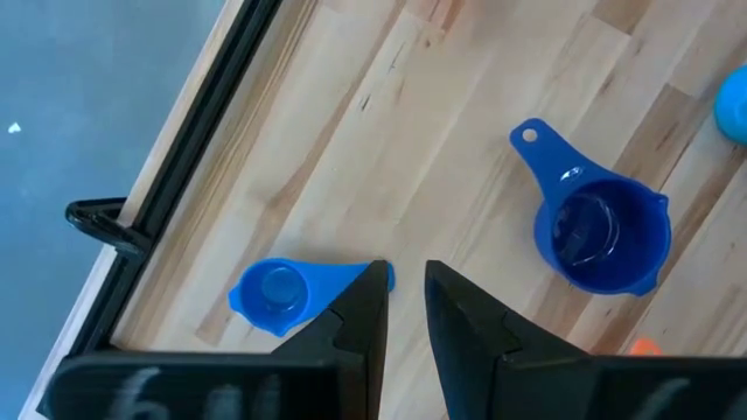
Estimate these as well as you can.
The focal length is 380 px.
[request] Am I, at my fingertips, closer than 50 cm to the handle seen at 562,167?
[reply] yes
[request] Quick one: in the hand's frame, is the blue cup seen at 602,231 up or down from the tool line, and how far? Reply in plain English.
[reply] The TCP, moving up or down in gripper coordinates to center on the blue cup seen at 602,231, needs to go 6.8 cm down.
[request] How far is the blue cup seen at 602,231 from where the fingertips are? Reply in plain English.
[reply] From the fingertips, the distance to the blue cup seen at 602,231 comes to 27.7 cm.
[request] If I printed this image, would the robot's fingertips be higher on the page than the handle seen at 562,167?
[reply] No.
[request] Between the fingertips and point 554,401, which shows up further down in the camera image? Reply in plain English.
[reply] In the camera image, point 554,401 appears further down.
